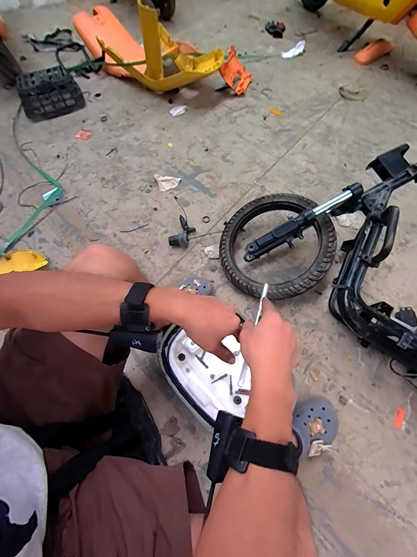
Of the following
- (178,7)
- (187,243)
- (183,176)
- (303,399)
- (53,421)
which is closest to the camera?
(53,421)

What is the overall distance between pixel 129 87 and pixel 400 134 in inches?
53.84

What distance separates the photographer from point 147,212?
985mm

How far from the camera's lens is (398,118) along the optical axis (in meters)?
1.204

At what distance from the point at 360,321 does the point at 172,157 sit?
3.245ft

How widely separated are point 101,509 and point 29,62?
195.7 centimetres

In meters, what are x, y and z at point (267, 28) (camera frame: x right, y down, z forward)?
(0.390, -1.660, 1.607)

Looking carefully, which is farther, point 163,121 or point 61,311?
point 163,121

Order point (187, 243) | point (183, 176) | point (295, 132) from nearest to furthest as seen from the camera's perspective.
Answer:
point (187, 243) < point (183, 176) < point (295, 132)

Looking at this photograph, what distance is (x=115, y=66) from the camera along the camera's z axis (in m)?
1.176

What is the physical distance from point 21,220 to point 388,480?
1428mm

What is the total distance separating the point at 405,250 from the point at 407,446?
62.8cm

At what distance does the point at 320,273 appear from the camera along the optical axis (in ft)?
2.362

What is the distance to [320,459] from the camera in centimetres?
62.1

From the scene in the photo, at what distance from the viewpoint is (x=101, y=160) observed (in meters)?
1.083

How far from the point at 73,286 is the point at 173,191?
816mm

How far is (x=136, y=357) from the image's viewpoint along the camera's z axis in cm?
74.6

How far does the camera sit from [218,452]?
0.284 metres

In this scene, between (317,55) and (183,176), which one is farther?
(317,55)

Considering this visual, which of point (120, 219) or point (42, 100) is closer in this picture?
point (120, 219)

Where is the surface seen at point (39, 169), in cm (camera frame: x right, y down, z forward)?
(-72.8, -46.9, 104.0)

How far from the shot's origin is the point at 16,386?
34.3 cm

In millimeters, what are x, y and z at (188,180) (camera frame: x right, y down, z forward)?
(-85, -425, 1046)
